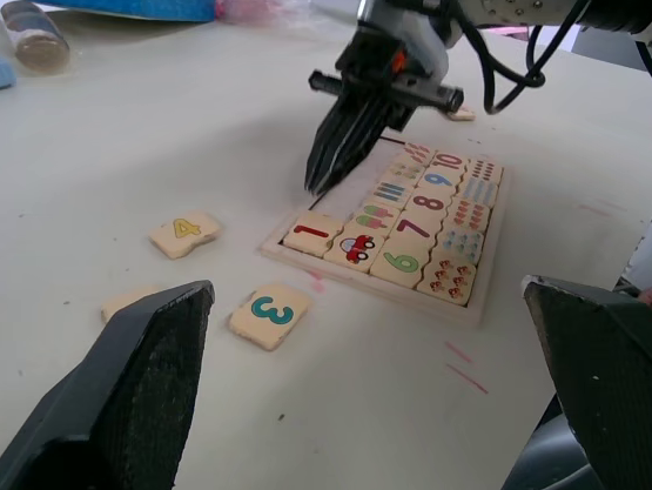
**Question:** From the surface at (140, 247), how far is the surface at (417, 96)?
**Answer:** Approx. 19 cm.

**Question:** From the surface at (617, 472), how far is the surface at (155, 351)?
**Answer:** Approx. 7 cm.

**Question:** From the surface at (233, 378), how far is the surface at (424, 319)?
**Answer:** Approx. 10 cm.

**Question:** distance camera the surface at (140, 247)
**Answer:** Approx. 26 cm.

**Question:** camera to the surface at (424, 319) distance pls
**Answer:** Approx. 24 cm.

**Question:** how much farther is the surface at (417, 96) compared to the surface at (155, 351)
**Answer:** Approx. 22 cm.

